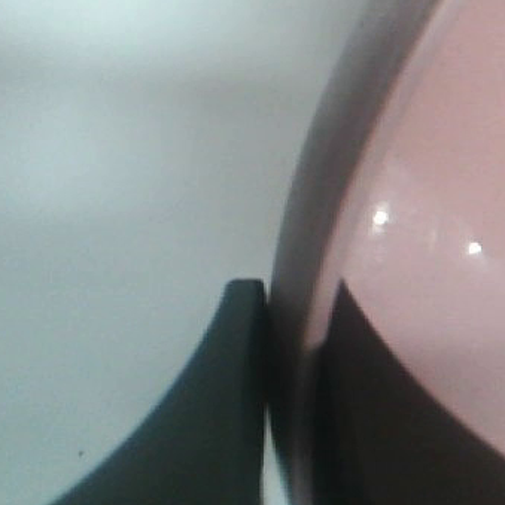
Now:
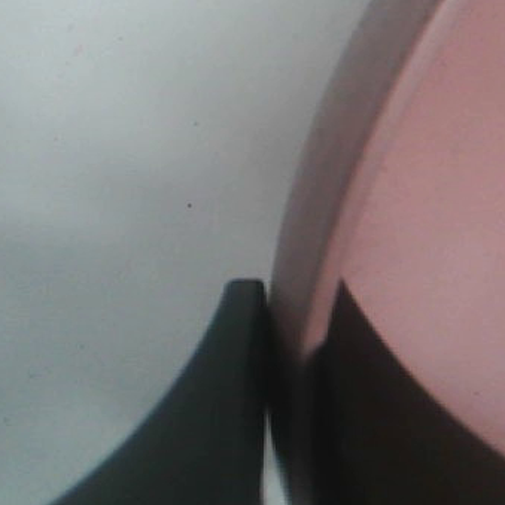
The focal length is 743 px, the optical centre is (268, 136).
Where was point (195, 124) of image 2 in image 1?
hidden
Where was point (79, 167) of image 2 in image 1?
hidden
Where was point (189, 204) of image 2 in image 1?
hidden
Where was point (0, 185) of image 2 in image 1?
hidden
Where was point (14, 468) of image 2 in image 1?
hidden
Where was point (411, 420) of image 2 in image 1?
on the gripper
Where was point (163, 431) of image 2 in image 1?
on the gripper
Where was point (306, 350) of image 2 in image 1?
on the gripper
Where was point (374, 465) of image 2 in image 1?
on the gripper
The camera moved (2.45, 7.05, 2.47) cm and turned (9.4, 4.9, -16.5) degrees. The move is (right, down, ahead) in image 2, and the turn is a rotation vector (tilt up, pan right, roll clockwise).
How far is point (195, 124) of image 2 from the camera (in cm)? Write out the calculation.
Same point in image 1: hidden, so can't triangulate
Depth ≈ 20.4 cm
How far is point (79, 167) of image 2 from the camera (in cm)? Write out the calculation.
Same point in image 1: hidden, so can't triangulate
Depth ≈ 19.2 cm
